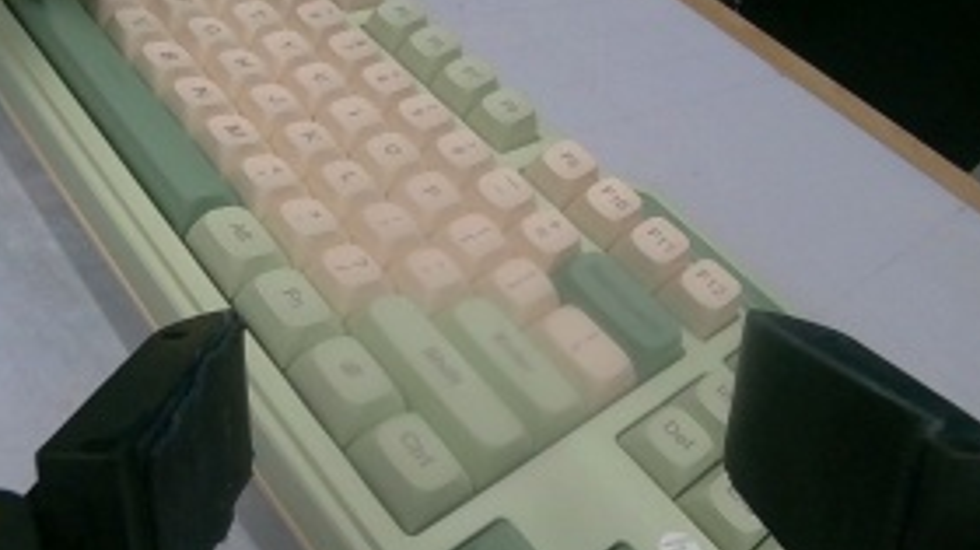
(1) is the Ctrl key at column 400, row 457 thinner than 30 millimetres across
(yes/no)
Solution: Yes.
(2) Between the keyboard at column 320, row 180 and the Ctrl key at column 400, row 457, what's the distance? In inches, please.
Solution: 3.4
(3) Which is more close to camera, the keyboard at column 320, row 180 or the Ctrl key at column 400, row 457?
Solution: Ctrl key
